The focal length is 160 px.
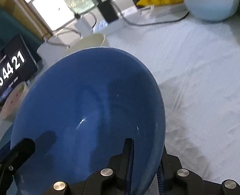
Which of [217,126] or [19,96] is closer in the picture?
[217,126]

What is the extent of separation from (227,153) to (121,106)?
4.92 inches

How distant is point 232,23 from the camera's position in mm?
217

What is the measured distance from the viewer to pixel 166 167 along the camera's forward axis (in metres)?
0.078

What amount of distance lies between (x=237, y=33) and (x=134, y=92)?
22.4 centimetres

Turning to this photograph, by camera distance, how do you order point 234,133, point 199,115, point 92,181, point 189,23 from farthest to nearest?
point 189,23 → point 199,115 → point 234,133 → point 92,181

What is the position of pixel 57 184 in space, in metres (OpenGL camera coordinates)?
(-0.035, -0.045, -0.069)

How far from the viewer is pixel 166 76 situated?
0.732ft

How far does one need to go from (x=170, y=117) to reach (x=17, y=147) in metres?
0.176

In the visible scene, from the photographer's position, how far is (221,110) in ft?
0.491

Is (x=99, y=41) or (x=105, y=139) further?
(x=99, y=41)

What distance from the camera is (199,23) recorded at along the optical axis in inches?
10.29

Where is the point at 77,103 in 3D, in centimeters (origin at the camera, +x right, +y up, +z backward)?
(-5.3, -0.8, -18.9)

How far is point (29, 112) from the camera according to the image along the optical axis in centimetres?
16.4

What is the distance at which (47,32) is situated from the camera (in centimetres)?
49.0

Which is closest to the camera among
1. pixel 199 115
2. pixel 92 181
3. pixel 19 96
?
pixel 92 181

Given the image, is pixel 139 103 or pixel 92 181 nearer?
pixel 92 181

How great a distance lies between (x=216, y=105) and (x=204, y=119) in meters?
0.024

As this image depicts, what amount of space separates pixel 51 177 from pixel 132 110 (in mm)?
119

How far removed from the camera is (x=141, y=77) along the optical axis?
0.417 feet

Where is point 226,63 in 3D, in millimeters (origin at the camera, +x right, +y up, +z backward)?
(150, 51, -180)

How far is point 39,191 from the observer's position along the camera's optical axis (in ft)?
0.402

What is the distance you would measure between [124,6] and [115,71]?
6.215 ft
